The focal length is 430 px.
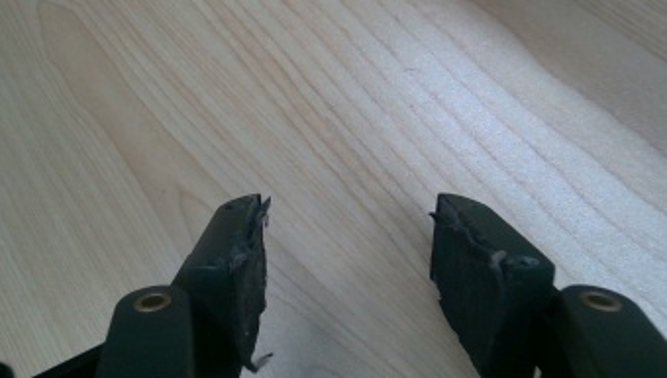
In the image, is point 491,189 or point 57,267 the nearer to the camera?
point 491,189

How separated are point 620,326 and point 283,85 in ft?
0.388

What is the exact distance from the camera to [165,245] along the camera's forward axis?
14.9 centimetres

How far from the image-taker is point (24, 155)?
0.178 m

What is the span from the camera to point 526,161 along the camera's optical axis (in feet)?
0.399

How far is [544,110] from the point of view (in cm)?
12.3

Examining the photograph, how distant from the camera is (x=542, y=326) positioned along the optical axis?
7.1 cm

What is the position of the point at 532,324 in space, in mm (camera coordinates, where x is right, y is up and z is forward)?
(33, -23, 72)

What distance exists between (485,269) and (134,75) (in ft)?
0.506

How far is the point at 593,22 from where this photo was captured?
12.4cm

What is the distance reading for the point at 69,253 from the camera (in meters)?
0.161

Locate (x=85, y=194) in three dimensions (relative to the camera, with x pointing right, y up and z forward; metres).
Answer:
(-0.098, -0.002, 0.164)

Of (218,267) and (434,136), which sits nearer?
(218,267)

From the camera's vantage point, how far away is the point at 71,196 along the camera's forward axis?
0.166m

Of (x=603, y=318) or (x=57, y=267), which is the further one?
(x=57, y=267)

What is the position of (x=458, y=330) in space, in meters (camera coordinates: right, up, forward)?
(0.026, -0.029, 0.088)

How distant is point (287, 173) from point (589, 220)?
0.088 metres

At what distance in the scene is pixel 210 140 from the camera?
0.500 ft

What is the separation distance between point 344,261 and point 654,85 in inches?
3.79

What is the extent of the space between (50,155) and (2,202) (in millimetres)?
31

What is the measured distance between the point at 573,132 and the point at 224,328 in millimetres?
105

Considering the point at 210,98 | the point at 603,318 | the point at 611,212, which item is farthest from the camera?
the point at 210,98

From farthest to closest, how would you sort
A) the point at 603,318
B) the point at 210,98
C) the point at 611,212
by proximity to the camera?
the point at 210,98 → the point at 611,212 → the point at 603,318
